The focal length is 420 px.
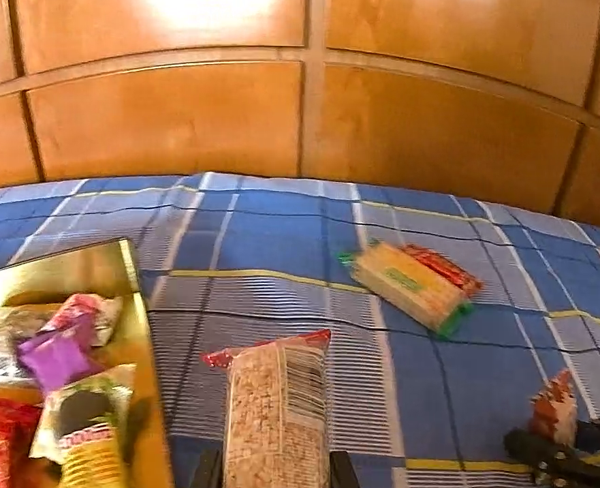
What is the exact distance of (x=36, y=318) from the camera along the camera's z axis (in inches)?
9.56

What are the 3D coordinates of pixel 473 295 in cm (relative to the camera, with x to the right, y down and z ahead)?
(15.3, 3.9, 34.5)

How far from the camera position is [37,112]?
1.574 feet

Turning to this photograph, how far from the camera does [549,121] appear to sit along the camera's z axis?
0.49 meters

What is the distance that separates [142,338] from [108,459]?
11.6 centimetres

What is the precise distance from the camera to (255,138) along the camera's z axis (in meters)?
0.52

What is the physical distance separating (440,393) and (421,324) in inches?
2.65

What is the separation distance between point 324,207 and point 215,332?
214 mm

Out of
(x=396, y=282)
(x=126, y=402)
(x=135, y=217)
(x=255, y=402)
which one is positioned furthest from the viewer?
(x=135, y=217)

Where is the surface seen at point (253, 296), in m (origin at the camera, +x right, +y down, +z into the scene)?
(-0.035, 0.040, 0.313)

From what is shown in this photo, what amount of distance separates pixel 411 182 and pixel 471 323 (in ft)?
0.91

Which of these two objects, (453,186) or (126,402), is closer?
(126,402)

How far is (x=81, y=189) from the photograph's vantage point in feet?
1.56

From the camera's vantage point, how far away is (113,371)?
0.21 meters

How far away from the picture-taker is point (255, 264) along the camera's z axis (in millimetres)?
349

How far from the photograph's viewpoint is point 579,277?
39.9cm

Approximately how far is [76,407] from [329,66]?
0.45 metres

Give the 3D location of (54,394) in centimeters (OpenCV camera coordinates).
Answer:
(-13.3, 7.5, 18.7)

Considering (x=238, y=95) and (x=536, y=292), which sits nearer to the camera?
(x=536, y=292)

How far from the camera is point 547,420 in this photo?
19.6 cm

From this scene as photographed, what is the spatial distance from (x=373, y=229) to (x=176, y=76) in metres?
0.30

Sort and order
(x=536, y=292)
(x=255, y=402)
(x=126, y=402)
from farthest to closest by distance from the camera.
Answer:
(x=536, y=292)
(x=126, y=402)
(x=255, y=402)

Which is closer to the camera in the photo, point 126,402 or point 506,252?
point 126,402
